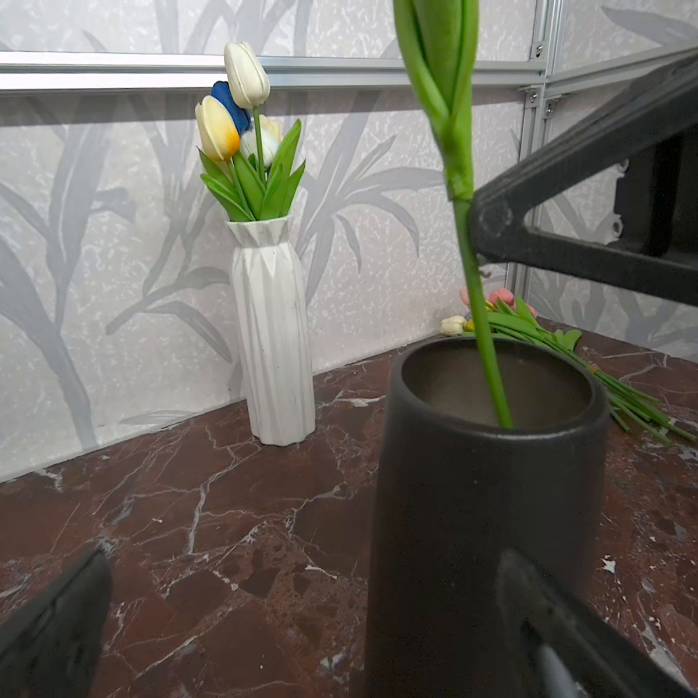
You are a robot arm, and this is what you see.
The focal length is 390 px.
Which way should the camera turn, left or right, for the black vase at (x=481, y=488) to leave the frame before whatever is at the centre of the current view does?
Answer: Left.
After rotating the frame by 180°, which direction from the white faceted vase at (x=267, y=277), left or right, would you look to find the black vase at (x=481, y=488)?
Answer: Left.
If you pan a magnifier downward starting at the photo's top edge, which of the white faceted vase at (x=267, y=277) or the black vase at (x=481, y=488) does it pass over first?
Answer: The white faceted vase.
